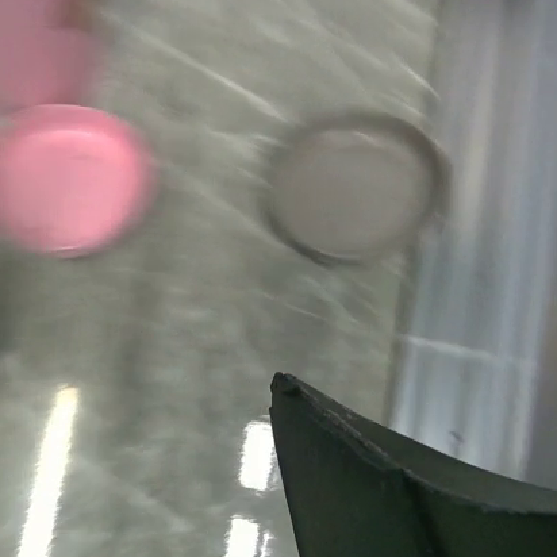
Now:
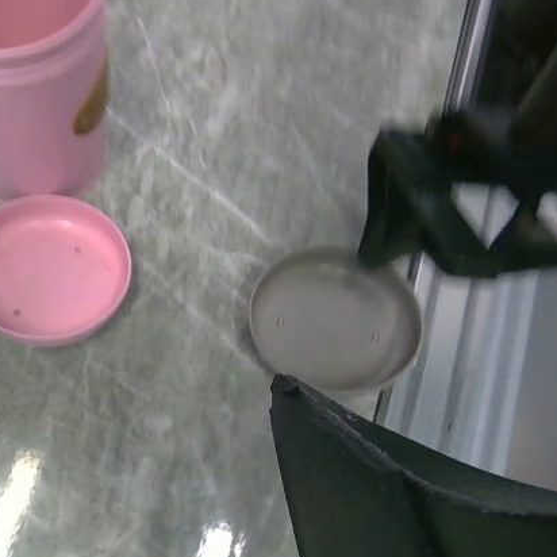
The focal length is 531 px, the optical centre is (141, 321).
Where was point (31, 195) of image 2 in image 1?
[33, 107]
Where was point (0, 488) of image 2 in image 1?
[52, 397]
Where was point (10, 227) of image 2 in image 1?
[18, 145]
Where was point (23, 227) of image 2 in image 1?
[31, 143]
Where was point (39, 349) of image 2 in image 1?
[66, 260]
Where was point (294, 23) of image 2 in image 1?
out of view
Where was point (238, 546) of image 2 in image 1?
hidden
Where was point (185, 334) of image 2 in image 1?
[208, 225]
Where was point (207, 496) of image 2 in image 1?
[251, 378]
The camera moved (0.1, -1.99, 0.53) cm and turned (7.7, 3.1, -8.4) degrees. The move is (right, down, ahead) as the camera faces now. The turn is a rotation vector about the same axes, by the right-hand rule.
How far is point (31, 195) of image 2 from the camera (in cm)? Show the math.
Match in image 1: (33, 107)
Lens distortion: small
Without the rotation = (33, 107) rotated by (-7.7, -3.1, 8.4) degrees = (35, 169)
Shift in y = 169 - 195 = -26 px
Pixels from centre = 169 - 321 = -152 px
Depth = (focal length × move down - pixels from centre × move ahead) / shift = (531 × (-1.99) - (-152) × 0.53) / (-26) = (-1056.69 - (-80.56)) / (-26) = -976.13 / (-26) = 37.5 cm
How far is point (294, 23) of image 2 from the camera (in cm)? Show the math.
Match in image 1: out of view, so can't triangulate
Depth by eye ≈ 45.0 cm
